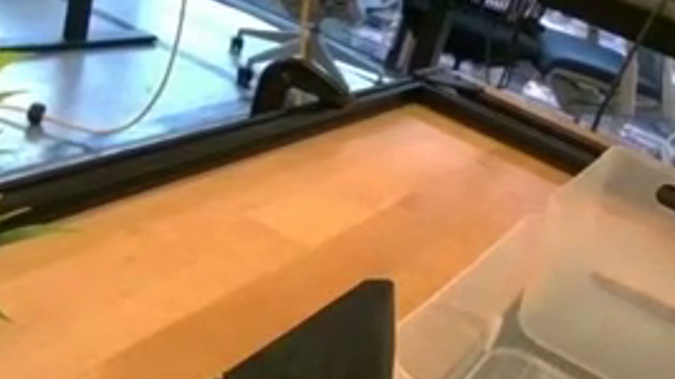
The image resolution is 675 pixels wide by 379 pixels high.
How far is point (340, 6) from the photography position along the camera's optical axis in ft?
9.526

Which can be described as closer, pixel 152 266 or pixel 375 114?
pixel 152 266

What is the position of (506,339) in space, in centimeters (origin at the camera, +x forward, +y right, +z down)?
(47.2, 10.0, 8.8)

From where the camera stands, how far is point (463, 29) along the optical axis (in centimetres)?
255.7

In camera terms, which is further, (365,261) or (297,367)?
(365,261)

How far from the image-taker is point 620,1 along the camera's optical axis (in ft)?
3.514

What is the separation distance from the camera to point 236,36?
350.3 cm

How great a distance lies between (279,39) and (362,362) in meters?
3.504

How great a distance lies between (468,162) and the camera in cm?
73.5

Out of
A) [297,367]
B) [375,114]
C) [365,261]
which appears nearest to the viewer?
[297,367]

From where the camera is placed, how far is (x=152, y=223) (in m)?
0.488

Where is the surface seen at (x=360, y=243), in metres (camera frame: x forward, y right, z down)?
(0.534, 0.017, 0.035)

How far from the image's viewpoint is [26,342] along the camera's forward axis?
0.369 metres

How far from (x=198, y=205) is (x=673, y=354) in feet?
1.029

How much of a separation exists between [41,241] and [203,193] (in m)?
0.121

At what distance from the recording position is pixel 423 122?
0.802m

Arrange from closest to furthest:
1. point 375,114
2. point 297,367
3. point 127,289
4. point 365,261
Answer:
point 297,367 < point 127,289 < point 365,261 < point 375,114

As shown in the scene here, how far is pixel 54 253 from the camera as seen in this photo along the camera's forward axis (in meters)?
0.436

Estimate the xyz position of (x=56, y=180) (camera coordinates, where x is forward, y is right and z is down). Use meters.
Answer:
(0.468, -0.150, -0.005)

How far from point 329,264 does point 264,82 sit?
259mm

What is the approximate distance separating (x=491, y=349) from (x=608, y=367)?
7.5 cm

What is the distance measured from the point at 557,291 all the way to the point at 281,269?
19.1 cm
